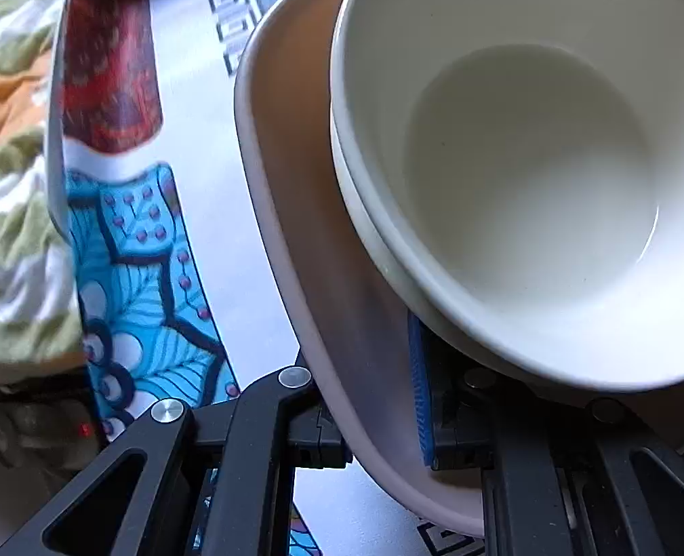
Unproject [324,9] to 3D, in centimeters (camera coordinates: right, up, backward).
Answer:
(-0.6, 6.3, -8.5)

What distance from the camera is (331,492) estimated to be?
14.3 cm

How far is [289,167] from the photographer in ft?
0.279

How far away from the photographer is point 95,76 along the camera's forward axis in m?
0.169

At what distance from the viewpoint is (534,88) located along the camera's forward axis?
0.104 m

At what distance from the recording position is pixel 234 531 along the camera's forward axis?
52 millimetres

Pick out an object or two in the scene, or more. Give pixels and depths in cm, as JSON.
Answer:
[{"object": "beige plate", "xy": [311, 266], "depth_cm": 8.4}]

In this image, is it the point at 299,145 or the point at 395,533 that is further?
the point at 395,533

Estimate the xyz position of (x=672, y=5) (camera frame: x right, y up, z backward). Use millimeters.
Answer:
(89, 69, -68)

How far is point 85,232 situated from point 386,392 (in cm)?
13.6

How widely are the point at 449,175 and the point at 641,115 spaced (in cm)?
6.7

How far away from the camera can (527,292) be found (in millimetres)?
101

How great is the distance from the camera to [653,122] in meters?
0.094

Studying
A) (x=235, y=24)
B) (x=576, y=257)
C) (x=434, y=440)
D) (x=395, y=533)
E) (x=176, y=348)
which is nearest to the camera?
(x=434, y=440)

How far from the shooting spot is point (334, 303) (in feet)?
0.275

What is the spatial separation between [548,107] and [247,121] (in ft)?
0.280

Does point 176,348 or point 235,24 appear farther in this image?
point 235,24

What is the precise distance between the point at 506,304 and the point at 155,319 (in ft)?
0.436
